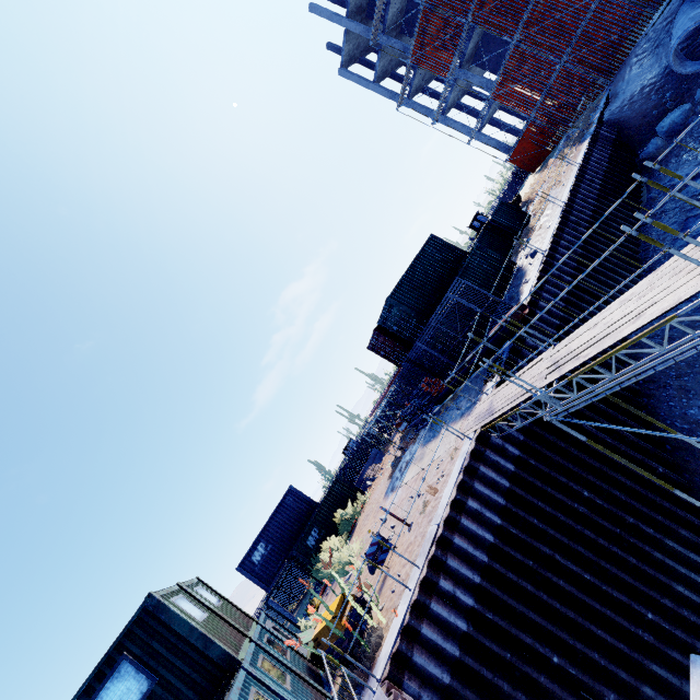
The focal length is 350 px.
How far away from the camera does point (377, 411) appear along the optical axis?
2016cm

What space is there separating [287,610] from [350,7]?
1994 inches

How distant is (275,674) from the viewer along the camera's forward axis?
8.50 m

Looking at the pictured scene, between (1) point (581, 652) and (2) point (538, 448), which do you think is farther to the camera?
(2) point (538, 448)

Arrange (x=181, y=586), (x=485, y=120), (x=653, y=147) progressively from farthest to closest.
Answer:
(x=485, y=120) → (x=653, y=147) → (x=181, y=586)

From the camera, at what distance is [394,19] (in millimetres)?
33000

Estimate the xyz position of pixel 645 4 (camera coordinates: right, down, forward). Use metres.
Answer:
(20.21, -23.57, 23.91)

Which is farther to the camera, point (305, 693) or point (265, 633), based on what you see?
point (265, 633)

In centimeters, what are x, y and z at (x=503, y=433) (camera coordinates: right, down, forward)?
(426, 232, 970)

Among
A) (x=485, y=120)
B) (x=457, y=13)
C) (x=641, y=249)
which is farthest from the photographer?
(x=485, y=120)

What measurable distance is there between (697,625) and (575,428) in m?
5.09

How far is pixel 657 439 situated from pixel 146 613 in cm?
1483

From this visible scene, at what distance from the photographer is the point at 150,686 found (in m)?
7.26

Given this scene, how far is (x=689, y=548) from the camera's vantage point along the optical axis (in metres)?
9.55

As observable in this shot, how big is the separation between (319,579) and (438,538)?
17062mm

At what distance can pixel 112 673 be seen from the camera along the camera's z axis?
23.8ft

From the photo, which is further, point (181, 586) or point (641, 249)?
point (641, 249)

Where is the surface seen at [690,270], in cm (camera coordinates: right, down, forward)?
(504, -117, 518)

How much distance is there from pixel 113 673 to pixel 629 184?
1074 inches

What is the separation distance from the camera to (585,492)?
972cm

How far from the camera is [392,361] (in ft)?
75.6

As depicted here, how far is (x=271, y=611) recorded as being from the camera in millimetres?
24719

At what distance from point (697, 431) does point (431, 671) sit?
1015 centimetres
